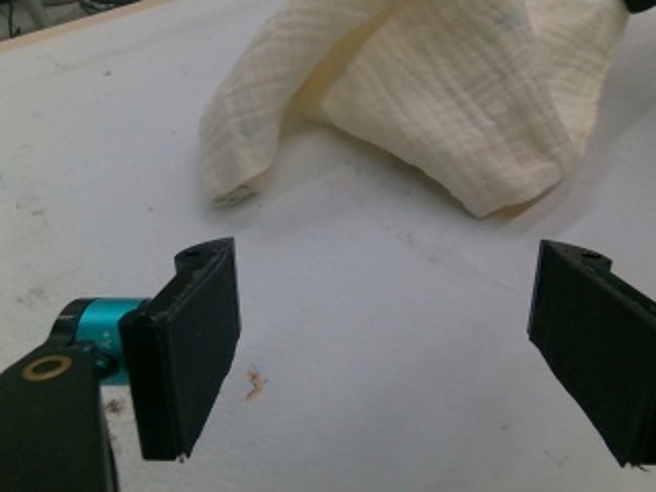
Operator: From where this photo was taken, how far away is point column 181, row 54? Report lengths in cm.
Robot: 34.0
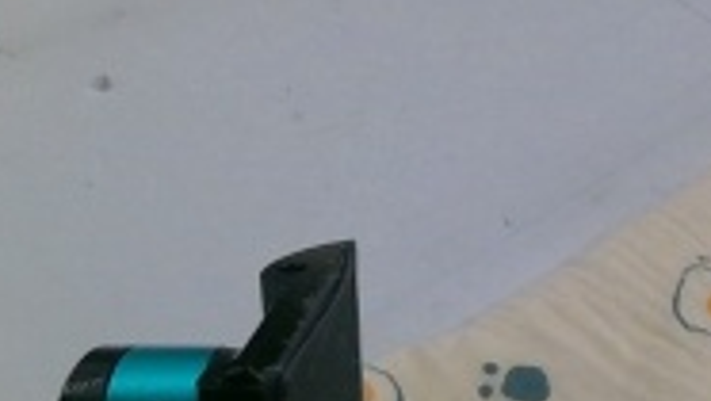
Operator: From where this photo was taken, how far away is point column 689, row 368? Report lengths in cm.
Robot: 16.7
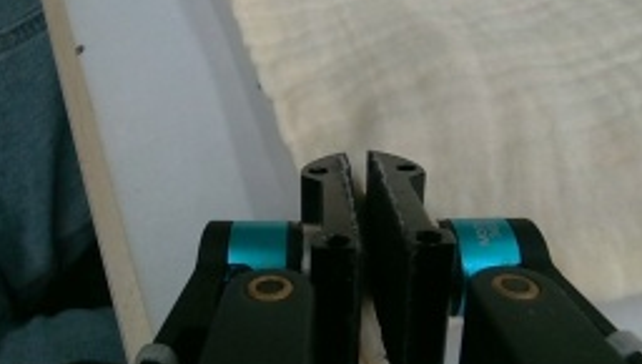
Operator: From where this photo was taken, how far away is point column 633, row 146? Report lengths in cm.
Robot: 13.3
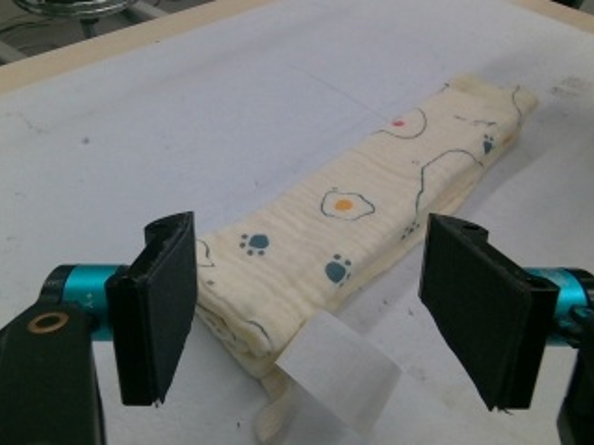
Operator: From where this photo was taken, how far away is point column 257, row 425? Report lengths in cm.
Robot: 17.4
